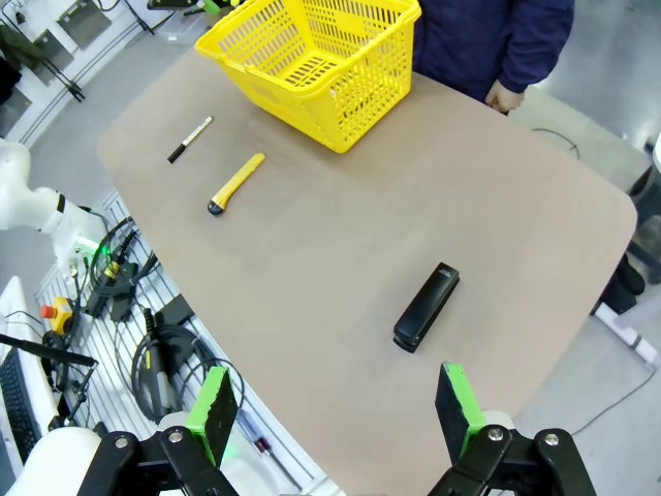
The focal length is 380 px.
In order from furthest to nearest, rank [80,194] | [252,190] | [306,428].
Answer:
[80,194]
[252,190]
[306,428]

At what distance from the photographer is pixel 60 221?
753 mm

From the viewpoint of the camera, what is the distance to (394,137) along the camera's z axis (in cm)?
60.5

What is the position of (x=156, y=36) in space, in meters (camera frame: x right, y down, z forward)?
(-1.576, -2.101, 2.872)

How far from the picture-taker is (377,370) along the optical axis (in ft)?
1.600

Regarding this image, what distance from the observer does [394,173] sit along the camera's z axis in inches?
22.91

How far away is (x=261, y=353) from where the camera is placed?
1.874 feet

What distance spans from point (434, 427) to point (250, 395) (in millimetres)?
309

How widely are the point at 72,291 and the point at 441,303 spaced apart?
0.880 m

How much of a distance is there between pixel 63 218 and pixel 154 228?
25.3cm

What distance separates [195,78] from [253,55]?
1.316 ft

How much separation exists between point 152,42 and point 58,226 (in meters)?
3.019

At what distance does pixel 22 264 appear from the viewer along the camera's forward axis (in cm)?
221.5

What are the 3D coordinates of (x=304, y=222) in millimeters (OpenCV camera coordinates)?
(-33, -62, 625)

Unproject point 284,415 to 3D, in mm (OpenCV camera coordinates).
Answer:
(-57, 229, 519)

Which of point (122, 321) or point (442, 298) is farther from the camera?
point (122, 321)

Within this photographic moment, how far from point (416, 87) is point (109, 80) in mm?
3479

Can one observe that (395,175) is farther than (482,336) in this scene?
Yes

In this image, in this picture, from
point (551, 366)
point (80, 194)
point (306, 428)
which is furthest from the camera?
point (80, 194)

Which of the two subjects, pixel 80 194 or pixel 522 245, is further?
pixel 80 194

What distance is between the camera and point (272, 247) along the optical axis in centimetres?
63.5

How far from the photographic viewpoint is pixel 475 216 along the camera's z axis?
0.500 meters

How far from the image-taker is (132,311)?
0.726 m
